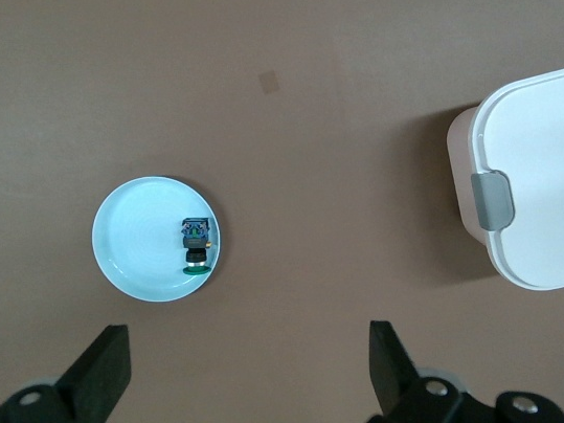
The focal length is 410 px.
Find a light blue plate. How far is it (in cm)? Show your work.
Pixel: (138, 239)
Edge pixels: (156, 177), (156, 301)
Apparent size = 301 − 177 = 124 px
True size ≈ 18.1 cm
Depth = focal length × true size ÷ apparent size = 410 × 18.1 ÷ 124 = 59.8 cm
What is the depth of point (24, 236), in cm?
60.0
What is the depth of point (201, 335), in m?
0.613
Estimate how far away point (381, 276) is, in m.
0.601
